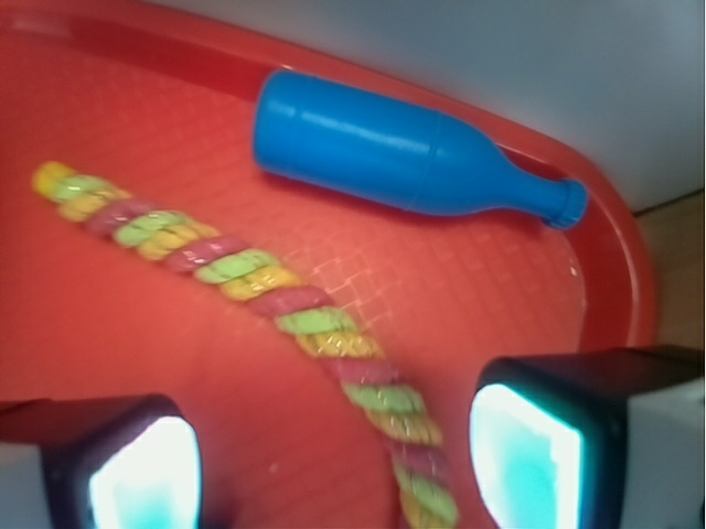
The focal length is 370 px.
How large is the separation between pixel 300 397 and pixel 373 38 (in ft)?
0.392

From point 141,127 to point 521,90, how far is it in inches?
5.22

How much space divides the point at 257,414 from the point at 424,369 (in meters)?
0.058

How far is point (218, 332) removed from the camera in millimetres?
121

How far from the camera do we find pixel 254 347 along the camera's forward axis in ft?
0.399

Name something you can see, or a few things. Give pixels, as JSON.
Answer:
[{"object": "rope", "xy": [276, 298]}]

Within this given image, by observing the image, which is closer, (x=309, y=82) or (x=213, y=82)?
(x=309, y=82)

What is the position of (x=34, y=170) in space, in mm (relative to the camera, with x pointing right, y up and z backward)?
(-110, 36, -124)

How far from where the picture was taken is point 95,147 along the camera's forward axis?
0.128 m

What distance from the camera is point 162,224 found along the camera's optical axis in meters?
0.116

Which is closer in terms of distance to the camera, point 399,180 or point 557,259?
point 399,180

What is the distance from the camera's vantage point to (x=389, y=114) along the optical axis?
0.109 meters

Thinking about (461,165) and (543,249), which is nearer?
(461,165)

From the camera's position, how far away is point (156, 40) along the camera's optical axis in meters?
0.125

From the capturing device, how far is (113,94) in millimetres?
131

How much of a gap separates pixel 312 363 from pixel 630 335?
0.356 ft

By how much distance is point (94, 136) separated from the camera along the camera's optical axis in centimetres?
12.8

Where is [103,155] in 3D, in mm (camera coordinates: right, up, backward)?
(-84, 41, -127)
